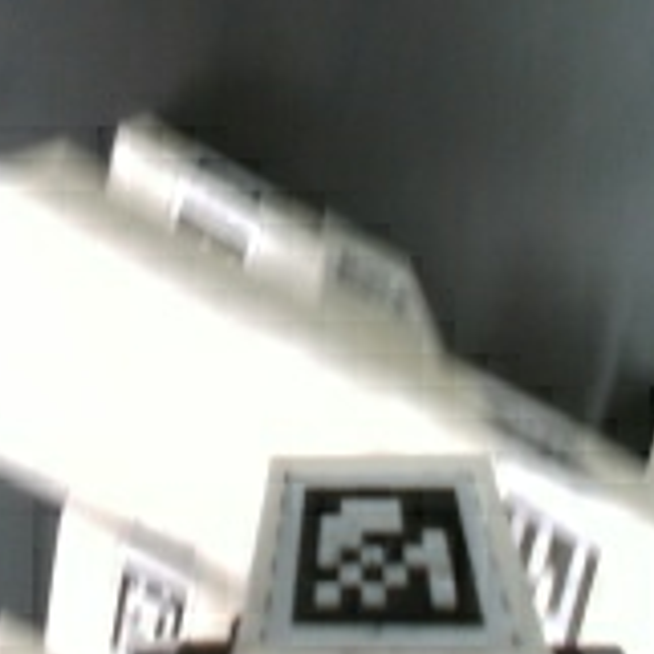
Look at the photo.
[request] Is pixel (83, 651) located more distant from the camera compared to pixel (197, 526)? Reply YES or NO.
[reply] YES.
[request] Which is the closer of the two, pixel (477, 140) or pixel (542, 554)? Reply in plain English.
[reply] Of pixel (477, 140) and pixel (542, 554), nearest the camera position is pixel (542, 554).
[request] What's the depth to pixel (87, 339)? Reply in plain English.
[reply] The distance between the lens and pixel (87, 339) is 11 cm.
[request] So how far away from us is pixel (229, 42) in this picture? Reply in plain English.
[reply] The camera is separated from pixel (229, 42) by 20 cm.
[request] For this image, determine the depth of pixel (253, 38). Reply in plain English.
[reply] Pixel (253, 38) is at a depth of 20 cm.
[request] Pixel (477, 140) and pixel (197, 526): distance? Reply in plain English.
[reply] The straight-line distance between pixel (477, 140) and pixel (197, 526) is 13 cm.
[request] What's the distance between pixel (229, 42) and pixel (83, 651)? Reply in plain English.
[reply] The direct distance between pixel (229, 42) and pixel (83, 651) works out to 11 cm.
